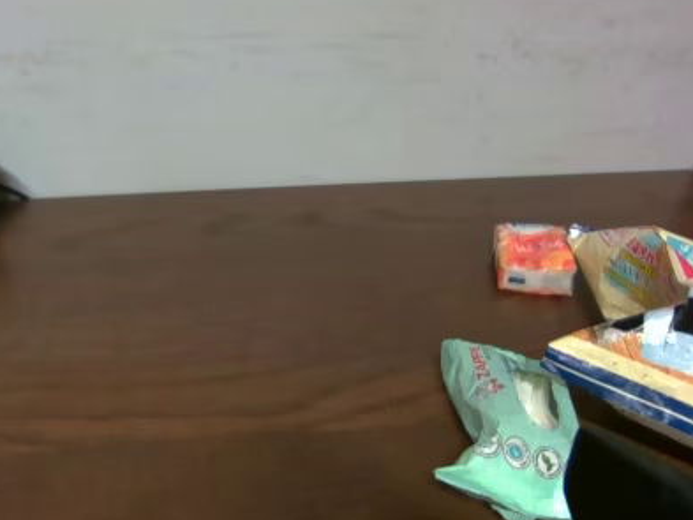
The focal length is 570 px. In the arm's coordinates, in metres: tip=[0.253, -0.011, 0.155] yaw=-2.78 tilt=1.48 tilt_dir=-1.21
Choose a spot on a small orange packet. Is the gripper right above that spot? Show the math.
Small orange packet: at (533, 258)
Going straight down, the gripper lands: below the image
Gap right in the image: about 0.199 m
Gap up in the image: about 0.325 m
Image right, in the arm's axes = (cos(yaw), sin(yaw)) = (cos(-2.78), sin(-2.78)) = (-0.935, -0.354)
Image up, in the arm's axes = (-sin(yaw), cos(yaw)) = (0.354, -0.935)
Move = gap right * image right + gap up * image up = 0.199 * (-0.935, -0.354) + 0.325 * (0.354, -0.935) = (-0.071, -0.374) m
New position = tip + move = (0.253, -0.011) + (-0.071, -0.374) = (0.182, -0.385) m
Distance to move = sqrt((-0.071)^2 + (-0.374)^2) = 0.381 m
Lined up (within 0.02 m)? 0.381 >= 0.02, so no
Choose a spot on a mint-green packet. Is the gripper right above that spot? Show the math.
Mint-green packet: at (514, 429)
Going straight down, the gripper lands: below the image
Gap right in the image: about 0.112 m
Gap up in the image: about 0.136 m
Image right, in the arm's axes = (cos(yaw), sin(yaw)) = (cos(-2.78), sin(-2.78)) = (-0.935, -0.354)
Image up, in the arm's axes = (-sin(yaw), cos(yaw)) = (0.354, -0.935)
Move = gap right * image right + gap up * image up = 0.112 * (-0.935, -0.354) + 0.136 * (0.354, -0.935) = (-0.057, -0.167) m
New position = tip + move = (0.253, -0.011) + (-0.057, -0.167) = (0.196, -0.178) m
Distance to move = sqrt((-0.057)^2 + (-0.167)^2) = 0.176 m
Lined up (within 0.02 m)? 0.176 >= 0.02, so no
